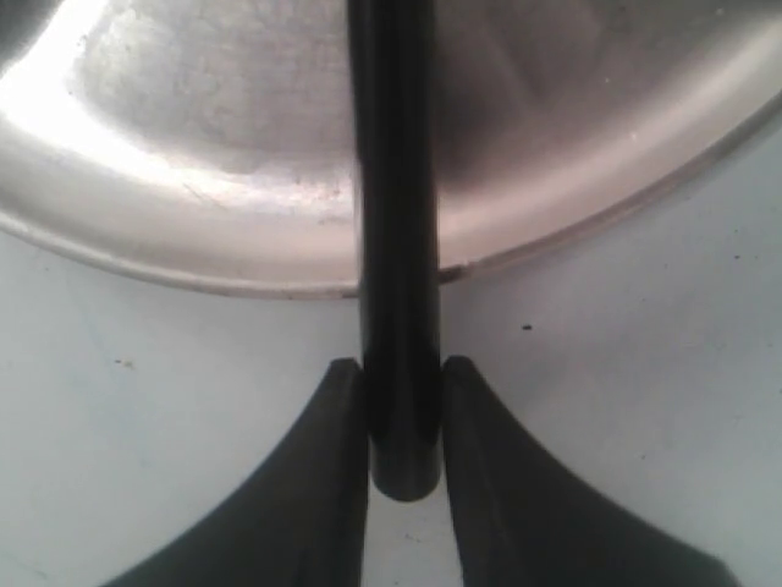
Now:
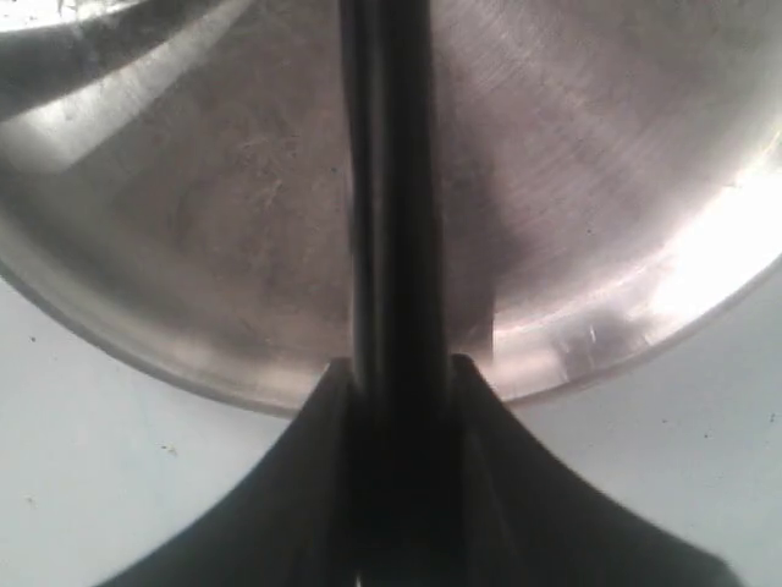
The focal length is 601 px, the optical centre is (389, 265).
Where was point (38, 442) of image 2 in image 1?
out of view
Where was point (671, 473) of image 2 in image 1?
[751, 313]
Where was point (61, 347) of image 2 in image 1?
out of view
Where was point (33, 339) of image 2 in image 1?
out of view
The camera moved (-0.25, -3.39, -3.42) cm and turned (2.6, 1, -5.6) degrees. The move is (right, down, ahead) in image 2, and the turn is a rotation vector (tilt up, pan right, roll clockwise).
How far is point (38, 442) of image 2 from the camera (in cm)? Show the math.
Match in image 1: out of view, so can't triangulate
Estimated depth ≈ 19.4 cm
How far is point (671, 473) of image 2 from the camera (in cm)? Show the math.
Match in image 1: (751, 313)
Lens distortion: small
Corrected for the turn = (751, 313) rotated by (-2.6, -1, 5.6) degrees = (731, 374)
Shift in y = 374 - 473 = -99 px
Pixels from centre = 374 - 265 = 109 px
Depth = (focal length × move down - pixels from centre × move ahead) / shift = (601 × (-3.39) - 109 × (-3.42)) / (-99) = (-2037.39 - (-372.78)) / (-99) = -1664.61 / (-99) = 16.8 cm
